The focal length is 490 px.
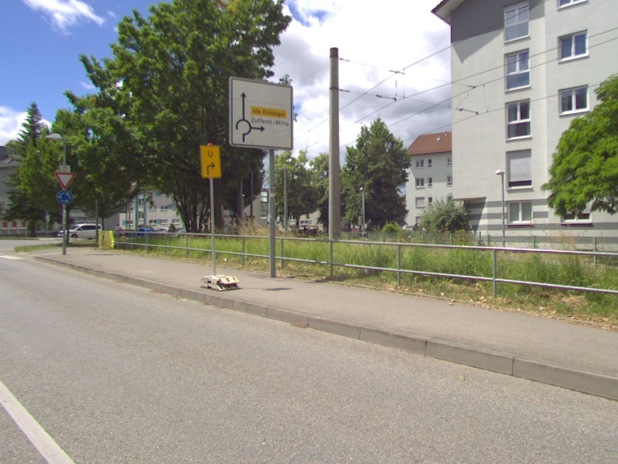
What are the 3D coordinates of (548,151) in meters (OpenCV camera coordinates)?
(12.46, -4.06, 24.46)

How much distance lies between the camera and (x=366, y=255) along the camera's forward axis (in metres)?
11.2

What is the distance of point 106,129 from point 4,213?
5511cm

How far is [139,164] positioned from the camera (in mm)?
25363

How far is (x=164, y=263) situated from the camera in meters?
16.6

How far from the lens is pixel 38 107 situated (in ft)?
207

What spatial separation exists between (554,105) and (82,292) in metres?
23.1

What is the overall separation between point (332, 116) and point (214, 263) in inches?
223

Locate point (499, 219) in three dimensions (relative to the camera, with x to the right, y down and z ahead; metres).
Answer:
(10.70, -0.69, 26.75)

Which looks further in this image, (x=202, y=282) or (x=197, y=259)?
(x=197, y=259)

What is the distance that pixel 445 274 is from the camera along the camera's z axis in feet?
30.5

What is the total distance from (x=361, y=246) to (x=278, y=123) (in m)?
3.47

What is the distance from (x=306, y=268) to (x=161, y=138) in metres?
14.7

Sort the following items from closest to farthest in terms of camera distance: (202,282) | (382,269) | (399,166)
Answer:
(382,269) → (202,282) → (399,166)

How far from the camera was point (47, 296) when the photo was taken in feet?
34.5

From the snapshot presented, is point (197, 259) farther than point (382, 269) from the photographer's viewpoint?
Yes

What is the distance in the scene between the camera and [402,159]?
61.2 m

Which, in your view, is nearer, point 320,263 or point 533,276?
point 533,276

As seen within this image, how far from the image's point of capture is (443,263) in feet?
31.0

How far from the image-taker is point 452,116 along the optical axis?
94.2 feet

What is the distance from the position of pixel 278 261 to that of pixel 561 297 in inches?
315

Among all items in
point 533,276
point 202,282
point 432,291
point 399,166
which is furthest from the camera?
point 399,166

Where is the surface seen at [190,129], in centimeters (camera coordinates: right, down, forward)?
(-517, -439, 2186)
